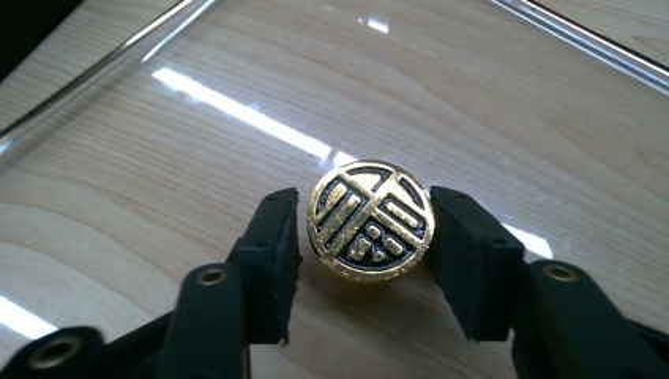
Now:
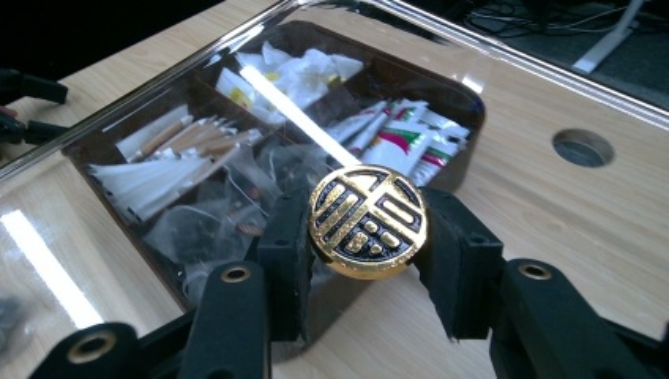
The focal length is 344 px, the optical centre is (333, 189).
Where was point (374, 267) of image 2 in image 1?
moved
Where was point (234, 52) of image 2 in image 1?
out of view
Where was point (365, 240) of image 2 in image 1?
moved
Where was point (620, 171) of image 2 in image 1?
out of view
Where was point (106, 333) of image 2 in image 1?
on the gripper
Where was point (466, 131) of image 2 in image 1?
out of view
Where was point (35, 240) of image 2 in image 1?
out of view
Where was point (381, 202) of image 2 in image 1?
moved
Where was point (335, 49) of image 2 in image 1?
out of view
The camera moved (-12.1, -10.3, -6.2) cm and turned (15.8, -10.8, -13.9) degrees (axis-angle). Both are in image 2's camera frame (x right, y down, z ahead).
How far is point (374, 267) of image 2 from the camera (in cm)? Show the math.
Same point in image 1: it moved, so can't triangulate
Depth ~ 8.2 cm
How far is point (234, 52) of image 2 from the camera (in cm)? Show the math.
Same point in image 1: out of view, so can't triangulate
Depth ~ 34.8 cm
